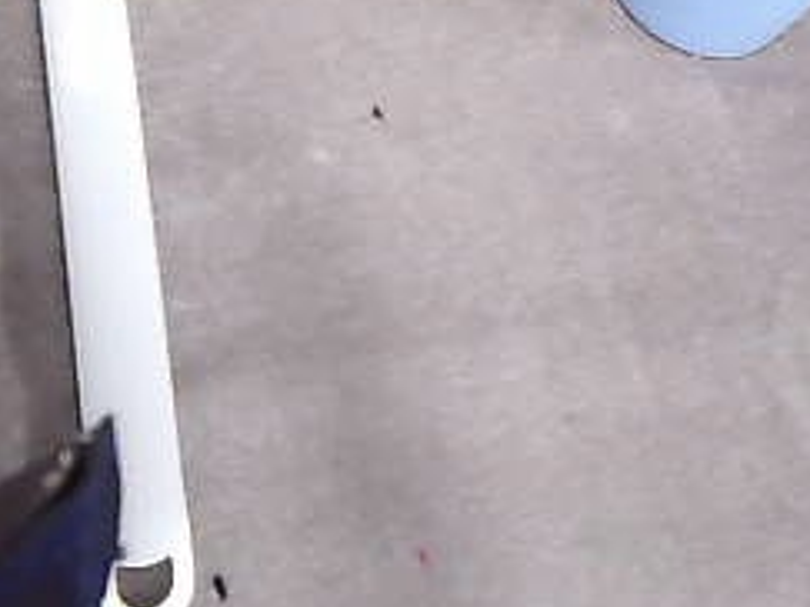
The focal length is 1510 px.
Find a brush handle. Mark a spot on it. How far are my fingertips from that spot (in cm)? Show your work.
Where the fingertips would meet: pixel (497, 474), depth ≈ 13.3 cm
Brush handle: pixel (108, 215), depth ≈ 32.3 cm
Ahead = object depth − fingertip depth = 32.3 − 13.3 = 19.0 cm
Right of the fingertips ≈ -8.3 cm
Down from the fingertips ≈ -1.7 cm
Straight-line distance = √(ahead² + right² + down²) = √(19.0² + (-8.3)² + (-1.7)²) = 20.8 cm
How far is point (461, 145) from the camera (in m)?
0.38
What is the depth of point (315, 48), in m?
0.38
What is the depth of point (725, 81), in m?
0.42
